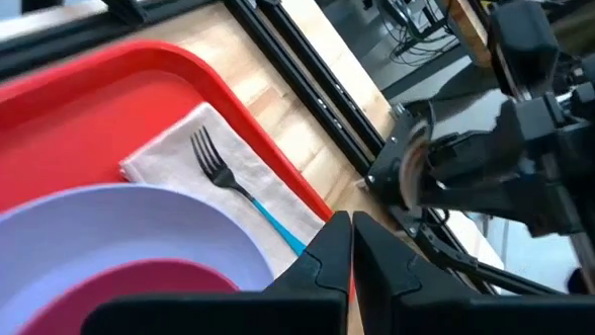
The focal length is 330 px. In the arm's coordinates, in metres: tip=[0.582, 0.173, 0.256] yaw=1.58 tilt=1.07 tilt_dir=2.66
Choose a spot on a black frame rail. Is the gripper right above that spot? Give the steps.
Black frame rail: at (31, 51)
Going straight down, the gripper lands at: (153, 308)
Error right in the image ≈ -0.140 m
Error up in the image ≈ 0.173 m
Image right, in the arm's axes = (cos(yaw), sin(yaw)) = (cos(1.58), sin(1.58)) = (-0.009, 1.000)
Image up, in the arm's axes = (-sin(yaw), cos(yaw)) = (-1.000, -0.009)
Move = error right * image right + error up * image up = -0.140 * (-0.009, 1.000) + 0.173 * (-1.000, -0.009) = (-0.172, -0.142) m
Target = tip + move = (0.582, 0.173) + (-0.172, -0.142) = (0.410, 0.031) m
Distance to move = sqrt((-0.172)^2 + (-0.142)^2) = 0.223 m
Lined up (within 0.02 m)? 0.223 >= 0.02, so no
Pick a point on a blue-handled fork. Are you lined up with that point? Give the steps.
Blue-handled fork: at (216, 169)
Going straight down, the gripper lands at: (153, 308)
Error right in the image ≈ 0.025 m
Error up in the image ≈ 0.136 m
Image right, in the arm's axes = (cos(yaw), sin(yaw)) = (cos(1.58), sin(1.58)) = (-0.009, 1.000)
Image up, in the arm's axes = (-sin(yaw), cos(yaw)) = (-1.000, -0.009)
Move = error right * image right + error up * image up = 0.025 * (-0.009, 1.000) + 0.136 * (-1.000, -0.009) = (-0.136, 0.024) m
Target = tip + move = (0.582, 0.173) + (-0.136, 0.024) = (0.446, 0.197) m
Distance to move = sqrt((-0.136)^2 + 0.024^2) = 0.138 m
Lined up (within 0.02 m)? 0.138 >= 0.02, so no
